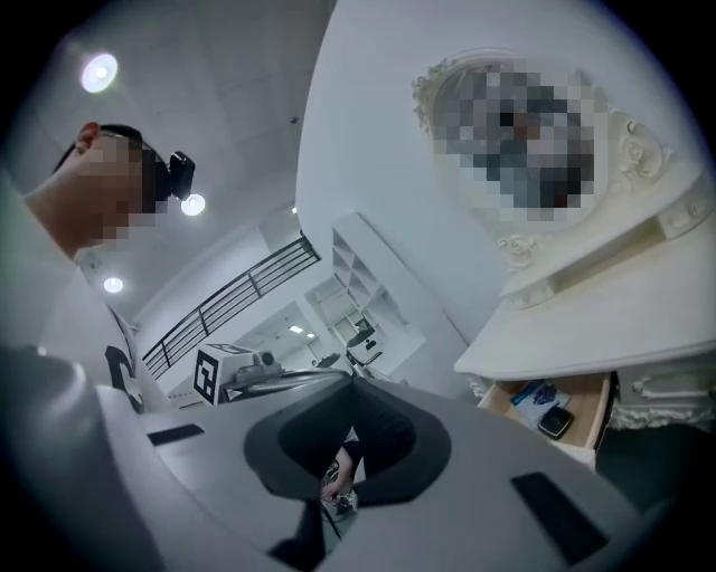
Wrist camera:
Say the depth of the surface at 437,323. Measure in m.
1.119 metres from the camera.
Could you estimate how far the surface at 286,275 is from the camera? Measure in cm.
Around 346.7 centimetres.
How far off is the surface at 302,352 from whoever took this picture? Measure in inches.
About 188.4 inches from the camera.
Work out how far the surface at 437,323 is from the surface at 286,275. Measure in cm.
I get 318.0 centimetres.
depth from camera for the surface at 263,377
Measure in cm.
Somewhere near 17.5 centimetres.
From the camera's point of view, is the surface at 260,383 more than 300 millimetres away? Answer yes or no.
No
